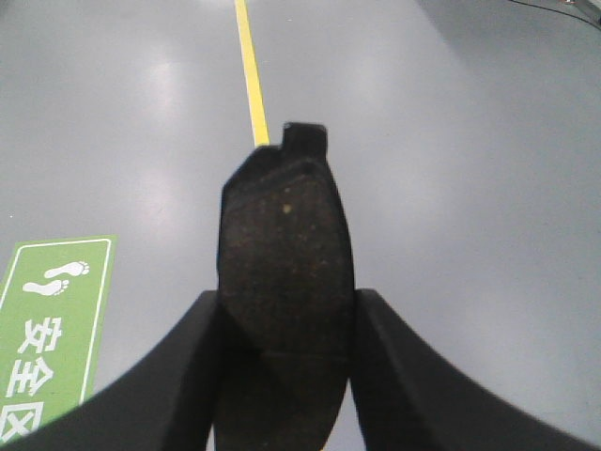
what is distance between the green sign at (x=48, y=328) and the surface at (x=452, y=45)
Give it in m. Roughly 2.04 metres in a straight line.
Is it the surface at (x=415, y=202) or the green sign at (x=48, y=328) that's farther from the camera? The surface at (x=415, y=202) is farther.
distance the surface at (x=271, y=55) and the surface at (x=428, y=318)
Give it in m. Roughly 1.39 metres in a straight line.
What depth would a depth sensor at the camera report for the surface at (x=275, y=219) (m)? Maybe 0.11 metres.
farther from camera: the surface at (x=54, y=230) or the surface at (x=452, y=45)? I think the surface at (x=452, y=45).
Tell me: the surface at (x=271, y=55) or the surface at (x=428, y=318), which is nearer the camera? It looks like the surface at (x=428, y=318) is nearer.
